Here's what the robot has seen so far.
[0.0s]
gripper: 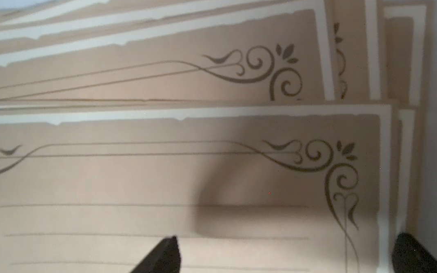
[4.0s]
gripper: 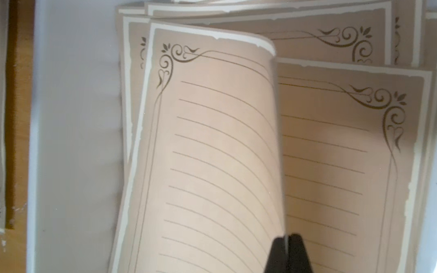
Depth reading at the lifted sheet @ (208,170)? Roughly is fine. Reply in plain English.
The lifted sheet @ (208,170) lies at roughly 187 mm from the camera.

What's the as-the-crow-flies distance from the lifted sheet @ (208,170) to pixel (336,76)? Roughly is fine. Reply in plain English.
The straight-line distance between the lifted sheet @ (208,170) and pixel (336,76) is 98 mm.

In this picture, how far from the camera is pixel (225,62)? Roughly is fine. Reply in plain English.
Pixel (225,62) appears at a camera distance of 171 mm.

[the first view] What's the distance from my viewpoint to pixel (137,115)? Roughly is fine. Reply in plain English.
The range from the camera to pixel (137,115) is 108 mm.

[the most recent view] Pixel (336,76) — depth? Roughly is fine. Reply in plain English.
The range from the camera to pixel (336,76) is 147 mm.

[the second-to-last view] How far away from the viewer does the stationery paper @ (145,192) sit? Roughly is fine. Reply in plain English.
The stationery paper @ (145,192) lies at roughly 116 mm from the camera.

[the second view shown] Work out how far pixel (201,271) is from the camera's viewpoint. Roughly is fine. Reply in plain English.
Measured from the camera, pixel (201,271) is 198 mm away.

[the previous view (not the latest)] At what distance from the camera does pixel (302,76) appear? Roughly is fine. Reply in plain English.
Along the camera's viewing axis, pixel (302,76) is 86 mm out.

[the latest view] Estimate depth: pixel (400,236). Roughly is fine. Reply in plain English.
The scene depth at pixel (400,236) is 143 mm.

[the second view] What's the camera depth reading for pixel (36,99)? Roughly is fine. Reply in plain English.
The image puts pixel (36,99) at a depth of 181 mm.

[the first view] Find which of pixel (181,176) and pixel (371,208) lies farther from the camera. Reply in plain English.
Seen from the camera, of pixel (181,176) and pixel (371,208) the further one is pixel (181,176).

